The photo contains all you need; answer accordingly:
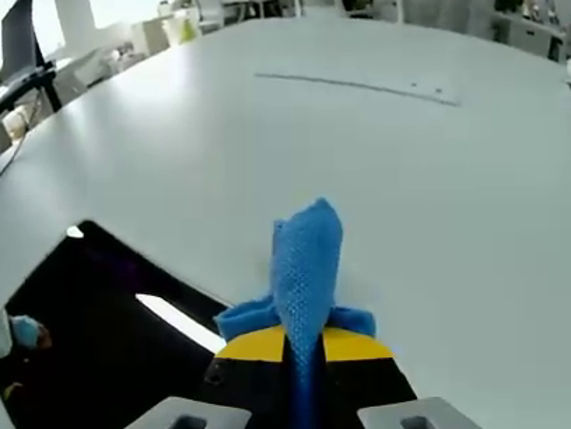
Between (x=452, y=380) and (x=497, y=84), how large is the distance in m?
0.454

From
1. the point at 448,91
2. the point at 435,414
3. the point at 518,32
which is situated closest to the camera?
the point at 435,414

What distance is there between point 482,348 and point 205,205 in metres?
0.203

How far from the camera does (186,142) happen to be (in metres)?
0.290

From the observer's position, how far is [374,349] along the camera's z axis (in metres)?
0.087

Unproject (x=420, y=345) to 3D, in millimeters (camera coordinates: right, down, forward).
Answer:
(66, 66, 125)

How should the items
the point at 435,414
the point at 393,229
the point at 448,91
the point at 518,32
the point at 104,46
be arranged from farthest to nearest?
1. the point at 104,46
2. the point at 518,32
3. the point at 448,91
4. the point at 393,229
5. the point at 435,414

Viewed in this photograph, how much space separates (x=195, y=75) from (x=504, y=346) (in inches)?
21.88

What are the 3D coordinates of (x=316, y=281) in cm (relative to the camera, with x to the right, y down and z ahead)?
(1.2, 2.6, 11.4)

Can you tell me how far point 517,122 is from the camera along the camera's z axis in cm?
26.3

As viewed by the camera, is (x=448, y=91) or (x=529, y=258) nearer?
(x=529, y=258)

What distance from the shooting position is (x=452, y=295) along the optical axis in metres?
0.141

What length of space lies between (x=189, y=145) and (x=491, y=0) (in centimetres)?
252.6

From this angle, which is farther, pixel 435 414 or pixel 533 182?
pixel 533 182

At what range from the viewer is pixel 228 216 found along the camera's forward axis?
20.5 cm

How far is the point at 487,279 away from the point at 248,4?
13.197 feet

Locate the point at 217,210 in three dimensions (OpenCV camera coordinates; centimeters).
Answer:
(-4.9, -0.2, 21.0)

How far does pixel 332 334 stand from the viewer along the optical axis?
0.332 feet

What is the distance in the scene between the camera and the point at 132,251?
183 mm

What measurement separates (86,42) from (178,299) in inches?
194.06

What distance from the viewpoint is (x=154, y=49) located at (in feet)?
11.512

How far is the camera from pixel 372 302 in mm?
147
